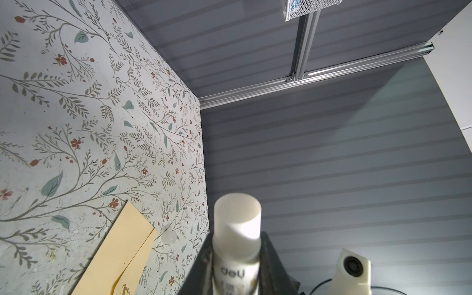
**Question:** Moving the envelope away from the photo's centre by pushing: which side is the pusher on, left or right?
**Answer:** right

**Question:** If a scanner moves across this frame left to right, which of the small translucent cap at (236, 236) or the envelope gets scanned earlier?
**Answer:** the envelope

